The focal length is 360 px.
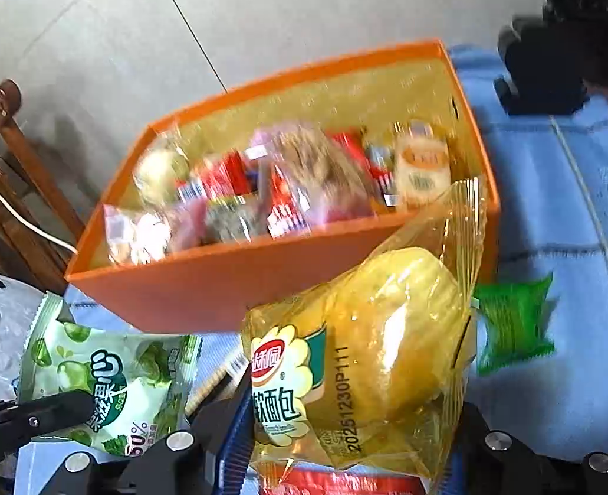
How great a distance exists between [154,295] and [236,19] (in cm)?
36.7

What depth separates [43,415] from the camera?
136mm

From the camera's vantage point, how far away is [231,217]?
29.1cm

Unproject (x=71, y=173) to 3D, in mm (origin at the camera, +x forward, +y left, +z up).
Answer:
(715, 550, 183)

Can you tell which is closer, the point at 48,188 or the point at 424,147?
the point at 424,147

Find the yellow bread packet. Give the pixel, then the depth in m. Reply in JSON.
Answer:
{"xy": [387, 344], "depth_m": 0.070}

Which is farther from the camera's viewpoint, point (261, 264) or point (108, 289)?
point (108, 289)

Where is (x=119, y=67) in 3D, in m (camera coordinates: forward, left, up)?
(0.483, 0.304, 0.294)

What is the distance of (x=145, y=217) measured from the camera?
0.262 metres

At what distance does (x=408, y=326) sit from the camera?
0.069 meters

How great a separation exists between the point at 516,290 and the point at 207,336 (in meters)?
0.261

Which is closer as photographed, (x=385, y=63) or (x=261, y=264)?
(x=261, y=264)

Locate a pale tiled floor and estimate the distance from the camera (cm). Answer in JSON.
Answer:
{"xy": [163, 25], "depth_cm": 42.0}

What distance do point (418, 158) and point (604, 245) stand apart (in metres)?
0.174

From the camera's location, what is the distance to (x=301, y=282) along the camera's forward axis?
222 millimetres

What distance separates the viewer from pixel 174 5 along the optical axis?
1.286ft

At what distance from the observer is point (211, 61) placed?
1.535 ft

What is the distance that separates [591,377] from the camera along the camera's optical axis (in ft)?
0.576

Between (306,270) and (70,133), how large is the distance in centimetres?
68.2
